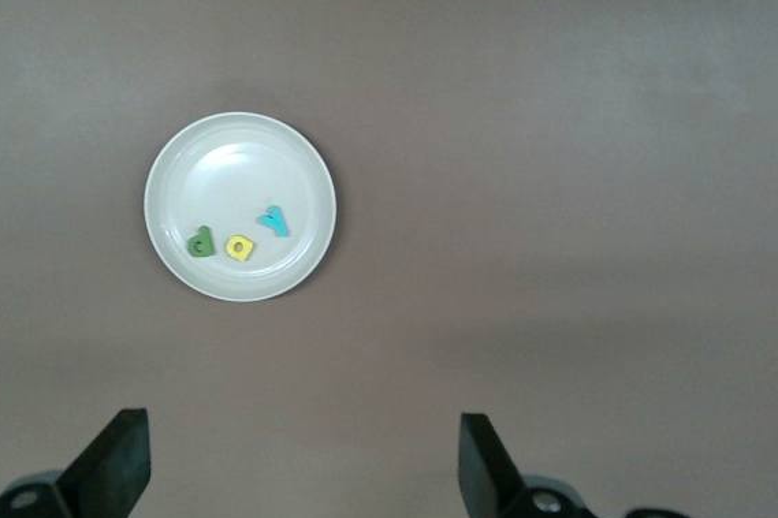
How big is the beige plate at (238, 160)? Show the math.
Physical span ≈ 20.2 cm
Opposite edges: (144, 207), (337, 207)
Apparent span = 337 − 144 = 193 px
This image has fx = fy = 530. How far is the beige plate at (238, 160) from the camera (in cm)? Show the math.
Distance from the camera = focal length × physical span / apparent span = 530 × 20.2 / 193 = 55.5 cm
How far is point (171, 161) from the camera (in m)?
0.554
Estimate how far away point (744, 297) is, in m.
0.598
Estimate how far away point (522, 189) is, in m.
0.578
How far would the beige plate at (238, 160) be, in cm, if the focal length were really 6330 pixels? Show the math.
Distance from the camera = focal length × physical span / apparent span = 6330 × 20.2 / 193 = 662.5 cm
